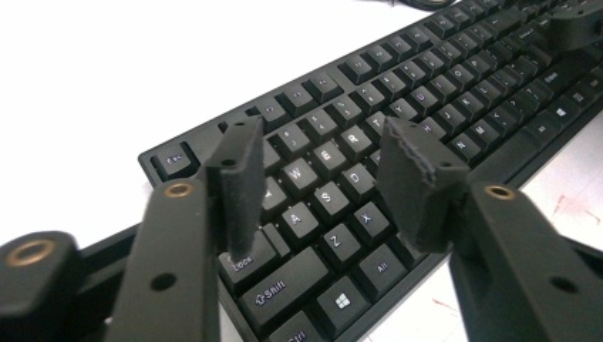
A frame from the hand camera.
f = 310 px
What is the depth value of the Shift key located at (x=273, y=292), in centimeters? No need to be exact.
Maybe 13 centimeters.
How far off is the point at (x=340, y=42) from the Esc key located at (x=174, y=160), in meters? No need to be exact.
I'd say 0.16 meters.
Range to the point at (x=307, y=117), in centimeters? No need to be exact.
The camera is 17 centimeters from the point at (x=307, y=117).
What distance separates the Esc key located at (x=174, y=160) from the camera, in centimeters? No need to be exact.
Close to 15 centimeters.
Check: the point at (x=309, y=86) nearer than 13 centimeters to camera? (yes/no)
No
